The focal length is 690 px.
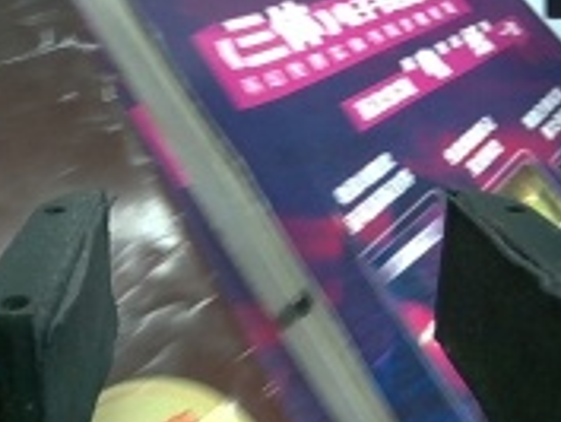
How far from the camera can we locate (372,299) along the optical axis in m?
0.15

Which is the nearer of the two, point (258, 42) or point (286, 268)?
point (286, 268)

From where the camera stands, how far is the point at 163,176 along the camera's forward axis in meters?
0.15

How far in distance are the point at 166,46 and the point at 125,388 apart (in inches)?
3.28

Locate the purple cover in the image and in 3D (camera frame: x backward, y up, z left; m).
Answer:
(375, 65), at (-0.205, 0.043, -0.027)

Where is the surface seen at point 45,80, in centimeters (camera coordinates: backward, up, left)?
(-15.2, 3.0, 5.4)

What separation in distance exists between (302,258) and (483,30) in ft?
0.45

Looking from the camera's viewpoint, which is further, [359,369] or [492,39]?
[492,39]

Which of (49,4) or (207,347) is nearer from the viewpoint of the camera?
(207,347)

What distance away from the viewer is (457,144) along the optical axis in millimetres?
203

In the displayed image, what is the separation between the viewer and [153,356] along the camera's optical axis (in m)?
0.13

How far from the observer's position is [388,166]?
184 mm

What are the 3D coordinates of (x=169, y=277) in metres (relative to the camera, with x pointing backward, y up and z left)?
(-0.143, -0.014, 0.024)

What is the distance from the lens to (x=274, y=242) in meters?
0.15

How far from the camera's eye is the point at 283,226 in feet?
0.51

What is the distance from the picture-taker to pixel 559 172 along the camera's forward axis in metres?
0.22

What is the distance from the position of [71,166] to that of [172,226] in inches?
1.00

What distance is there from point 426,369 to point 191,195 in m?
0.06
